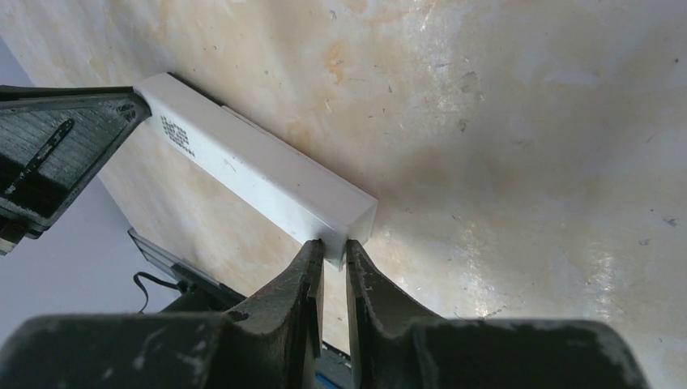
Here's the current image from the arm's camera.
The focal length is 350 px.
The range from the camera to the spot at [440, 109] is 4.2 in.
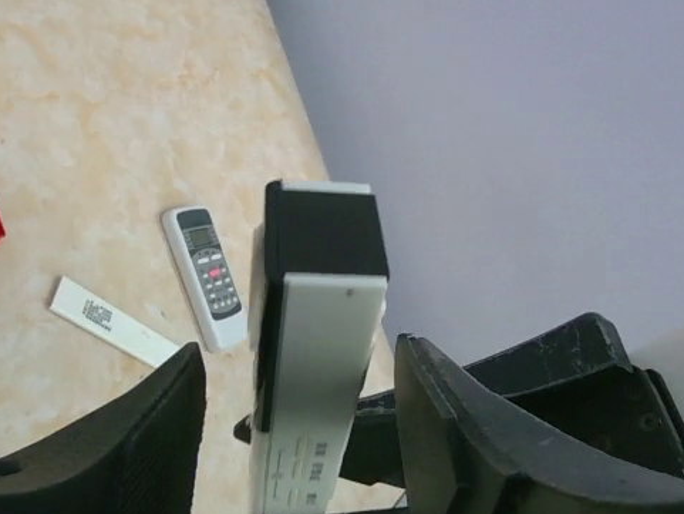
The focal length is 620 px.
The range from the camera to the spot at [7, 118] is 17.4 in.
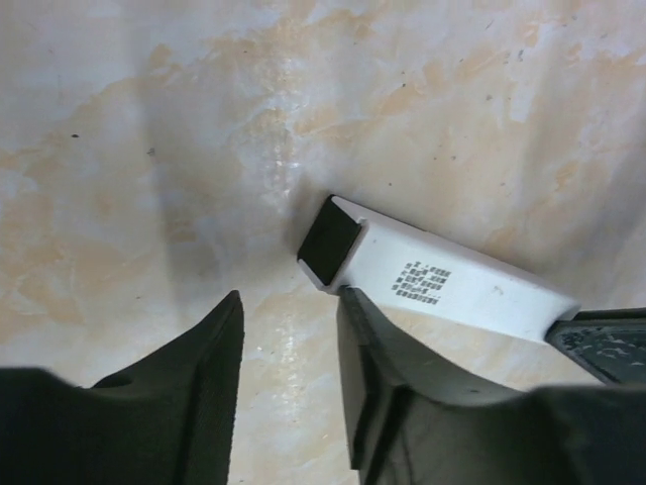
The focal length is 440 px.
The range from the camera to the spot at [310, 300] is 7.0 in.
